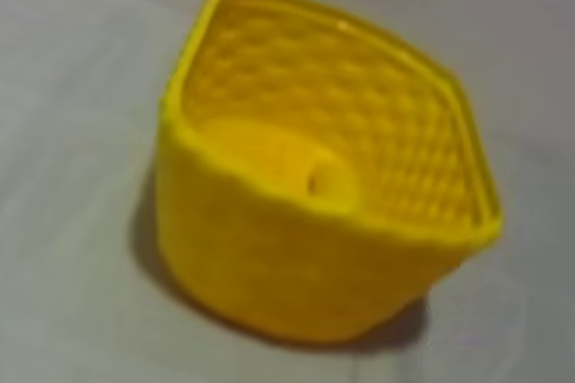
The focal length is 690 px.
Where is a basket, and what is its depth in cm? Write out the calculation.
Pixel: (316, 274)
Edge pixels: (159, 111), (482, 250)
Span in pixels = √((482 − 159)² + (250 − 111)²) = 352 px
Actual span ≈ 16.0 cm
Depth = focal length × actual span ÷ span in pixels = 690 × 16.0 ÷ 352 = 31.4 cm
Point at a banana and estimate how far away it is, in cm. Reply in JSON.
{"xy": [279, 157], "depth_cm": 46.7}
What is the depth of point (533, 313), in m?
0.466
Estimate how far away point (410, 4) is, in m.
0.553
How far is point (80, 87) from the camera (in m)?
0.448
